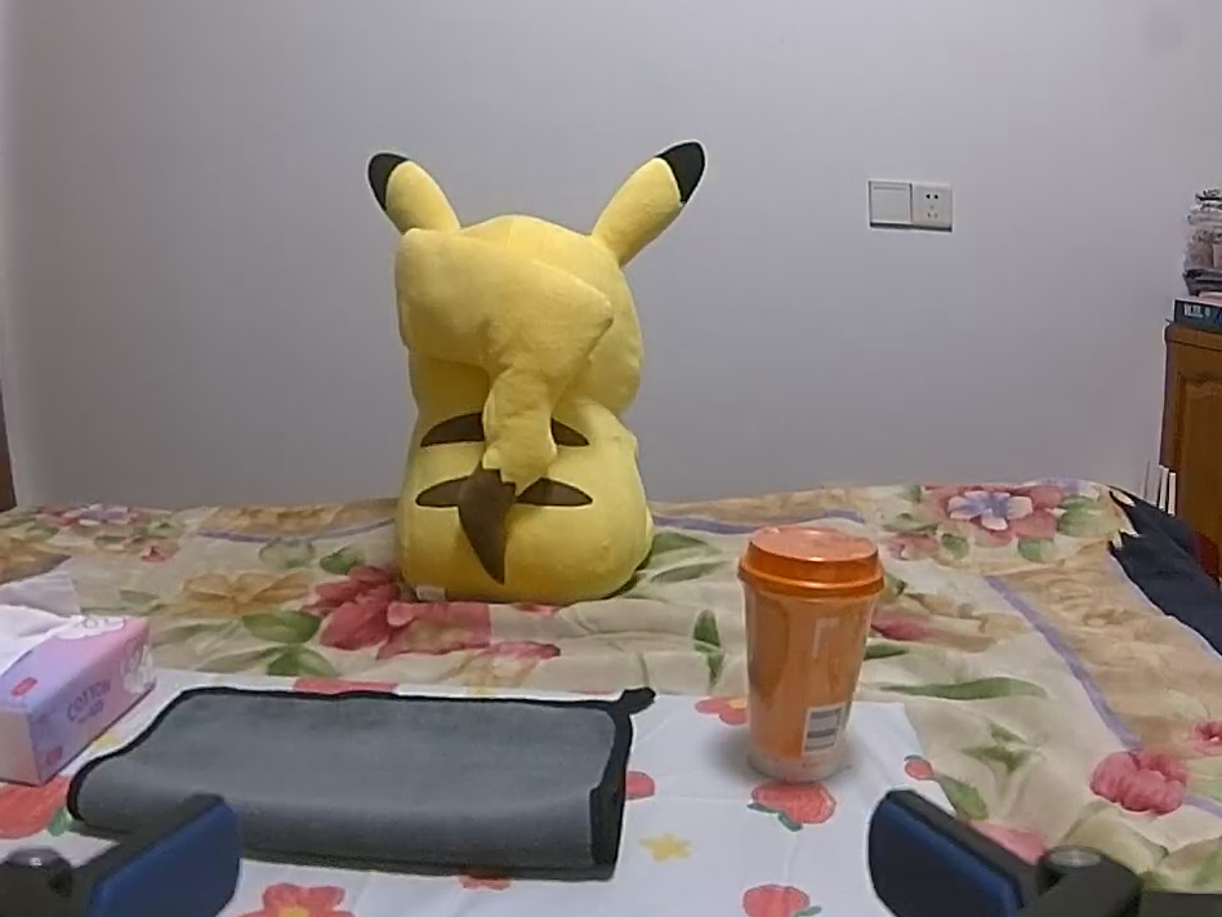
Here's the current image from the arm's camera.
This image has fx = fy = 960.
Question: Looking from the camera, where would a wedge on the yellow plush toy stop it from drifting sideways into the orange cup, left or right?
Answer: right

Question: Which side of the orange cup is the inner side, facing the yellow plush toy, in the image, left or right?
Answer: left

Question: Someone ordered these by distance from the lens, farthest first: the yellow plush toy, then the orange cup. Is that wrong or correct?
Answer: correct

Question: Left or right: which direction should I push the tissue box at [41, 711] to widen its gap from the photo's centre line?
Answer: left

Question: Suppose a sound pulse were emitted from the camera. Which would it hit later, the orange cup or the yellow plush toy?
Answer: the yellow plush toy

